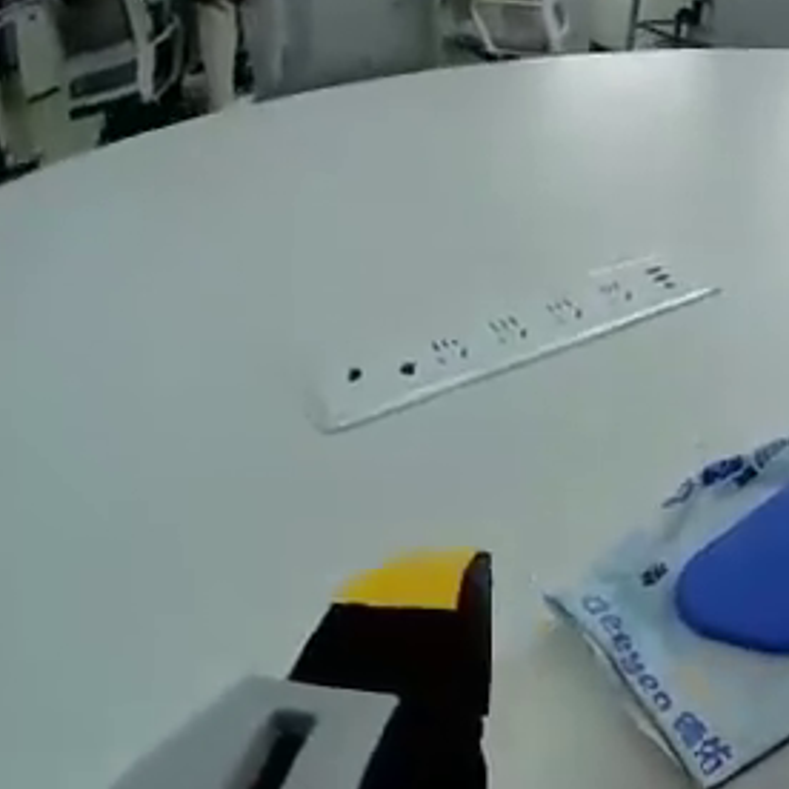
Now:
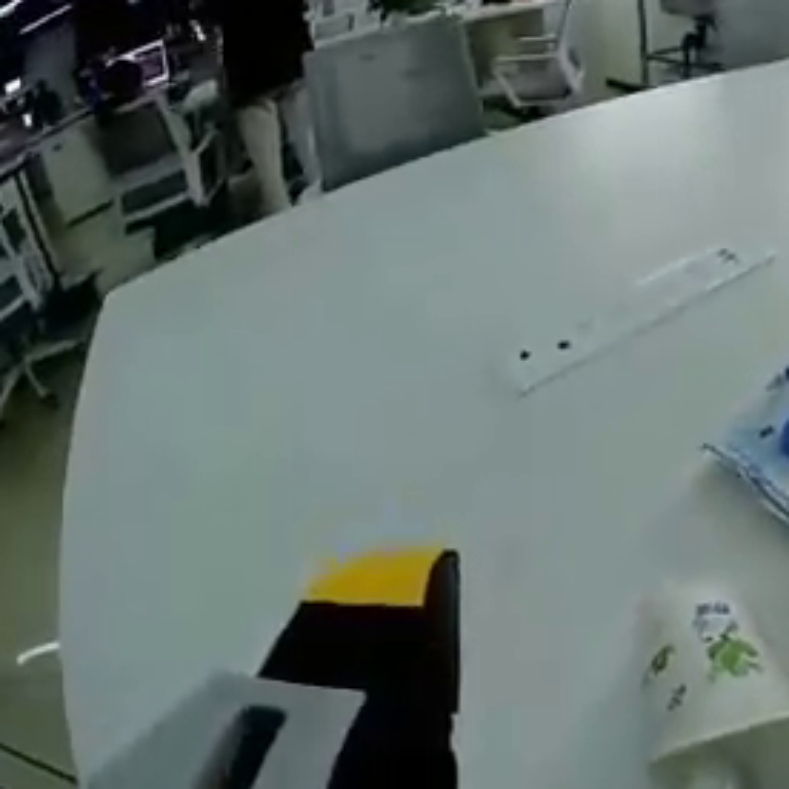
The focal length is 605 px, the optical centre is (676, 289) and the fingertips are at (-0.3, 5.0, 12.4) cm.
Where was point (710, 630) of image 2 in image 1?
out of view
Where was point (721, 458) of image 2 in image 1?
[571, 623]
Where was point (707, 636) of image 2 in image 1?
out of view
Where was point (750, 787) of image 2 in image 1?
out of view
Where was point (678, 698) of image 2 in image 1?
out of view
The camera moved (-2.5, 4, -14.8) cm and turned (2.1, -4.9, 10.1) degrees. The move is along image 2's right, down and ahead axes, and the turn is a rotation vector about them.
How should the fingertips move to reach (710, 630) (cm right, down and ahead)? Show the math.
Same point in image 1: out of view, so can't triangulate
Estimated depth ≈ 23.0 cm
Right of the camera ≈ 1.4 cm
Down from the camera ≈ 14.7 cm
From the fingertips = (right, down, depth) − fingertips = (1.4, 14.7, 23.0) − (-0.3, 5.0, 12.4) = (1.7, 9.7, 10.6) cm
Between the fingers? no
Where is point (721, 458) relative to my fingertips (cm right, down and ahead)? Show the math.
Same point in image 1: (571, 623)
Lens distortion: too large to triangulate
Estimated depth ≈ 35.7 cm
Right of the camera ≈ 2.7 cm
Down from the camera ≈ 10.3 cm
From the fingertips = (right, down, depth) − fingertips = (2.7, 10.3, 35.7) − (-0.3, 5.0, 12.4) = (3.0, 5.3, 23.3) cm
Between the fingers? no
